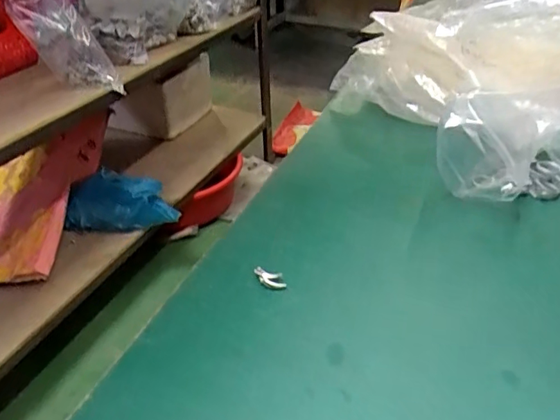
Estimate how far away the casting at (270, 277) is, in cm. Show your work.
Endpoints: (255, 274), (286, 284)
Actual size ≈ 2.6 cm
Apparent size = √((286 - 255)² + (284 - 274)²) = 33 px
Focal length ≈ 510 px
Distance = focal length × actual size / apparent size = 510 × 2.6 / 33 = 40.2 cm
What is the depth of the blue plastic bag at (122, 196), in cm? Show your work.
Endpoints: (66, 208), (180, 213)
Actual size ≈ 28.4 cm
Apparent size = √((180 - 66)² + (213 - 208)²) = 114 px
Distance = focal length × actual size / apparent size = 510 × 28.4 / 114 = 127.1 cm
